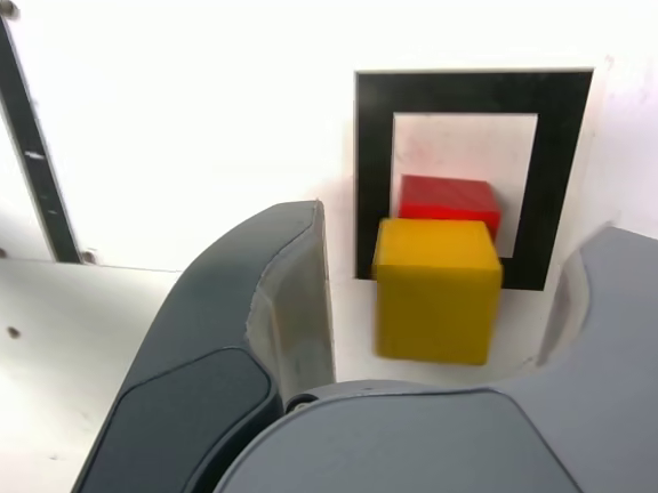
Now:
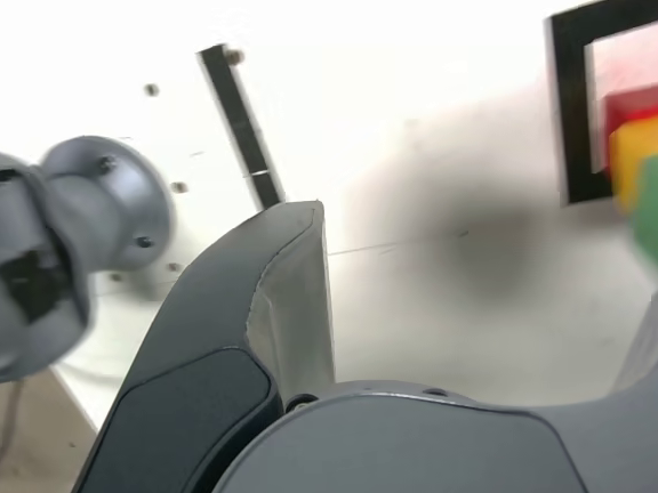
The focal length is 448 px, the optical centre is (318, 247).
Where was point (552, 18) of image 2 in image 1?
[360, 75]
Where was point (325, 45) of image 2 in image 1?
[114, 29]
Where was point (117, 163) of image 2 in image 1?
out of view
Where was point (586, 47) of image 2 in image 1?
[394, 117]
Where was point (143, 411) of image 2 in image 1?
on the gripper
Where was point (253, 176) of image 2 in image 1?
[27, 157]
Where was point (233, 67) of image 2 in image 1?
[6, 21]
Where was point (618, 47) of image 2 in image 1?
[422, 128]
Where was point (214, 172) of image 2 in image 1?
out of view
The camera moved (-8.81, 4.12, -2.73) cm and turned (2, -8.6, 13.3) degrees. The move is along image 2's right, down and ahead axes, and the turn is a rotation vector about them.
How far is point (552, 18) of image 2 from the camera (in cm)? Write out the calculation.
In image 1: (360, 75)
Lens distortion: small
With the camera's turn undone = (360, 75) rotated by (-2, 8.6, -13.3) degrees = (388, 77)
Shift in x = 388 - 552 = -164 px
Pixels from centre = 388 - 318 = 70 px
Depth = (focal length * move right - pixels from centre * move ahead) / shift = (448 * (-8.81) - 70 * (-2.73)) / (-164) = (-3946.88 - (-191.1)) / (-164) = -3755.78 / (-164) = 22.9 cm
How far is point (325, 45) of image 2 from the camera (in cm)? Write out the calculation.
In image 1: (114, 29)
Lens distortion: small
With the camera's turn undone = (114, 29) rotated by (-2, 8.6, -13.3) degrees = (154, 101)
Shift in x = 154 - 325 = -171 px
Pixels from centre = 154 - 318 = -164 px
Depth = (focal length * move right - pixels from centre * move ahead) / shift = (448 * (-8.81) - (-164) * (-2.73)) / (-171) = (-3946.88 - 447.72) / (-171) = -4394.6 / (-171) = 25.7 cm
